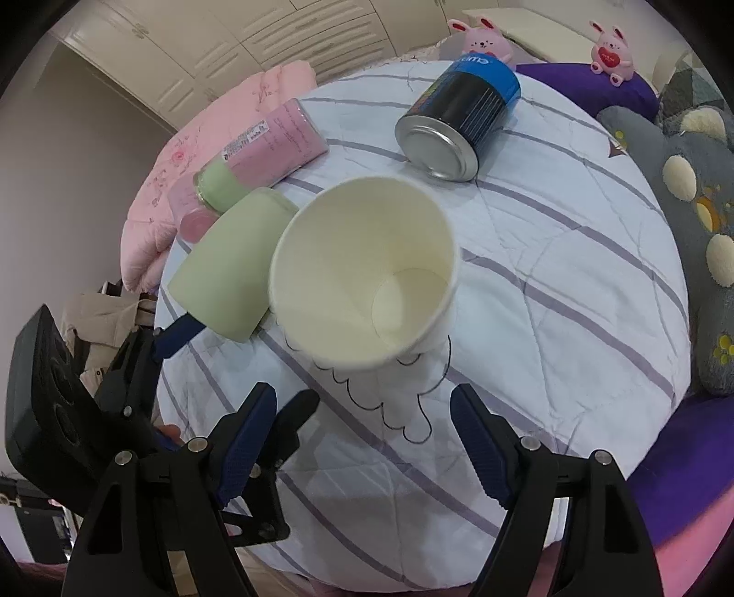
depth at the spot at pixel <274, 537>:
8.6 cm.
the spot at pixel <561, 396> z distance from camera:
12.1 cm.
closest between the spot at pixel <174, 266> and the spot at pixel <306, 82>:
The spot at pixel <174, 266>.
